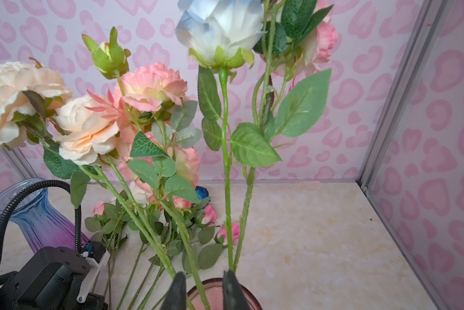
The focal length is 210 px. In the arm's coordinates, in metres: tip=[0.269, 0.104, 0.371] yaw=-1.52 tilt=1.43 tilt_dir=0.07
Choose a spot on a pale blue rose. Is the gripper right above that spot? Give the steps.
Pale blue rose: pixel (219, 22)
Going straight down, the gripper lands: below the picture
Offset right in the picture ≈ 0.028 m
Offset up in the picture ≈ 0.130 m
Picture right, in the arm's axes = (cos(yaw), sin(yaw)) = (cos(-1.52), sin(-1.52)) = (0.051, -0.999)
Picture up, in the arm's axes = (-sin(yaw), cos(yaw)) = (0.999, 0.051)
Move = offset right × picture right + offset up × picture up = 0.028 × (0.051, -0.999) + 0.130 × (0.999, 0.051) = (0.131, -0.021) m
Goal = tip + move = (0.269, 0.104) + (0.131, -0.021) = (0.400, 0.083) m
Distance to move = √(0.131² + (-0.021)²) = 0.133 m
Lined up (within 0.02 m)? 0.133 ≥ 0.02, so no
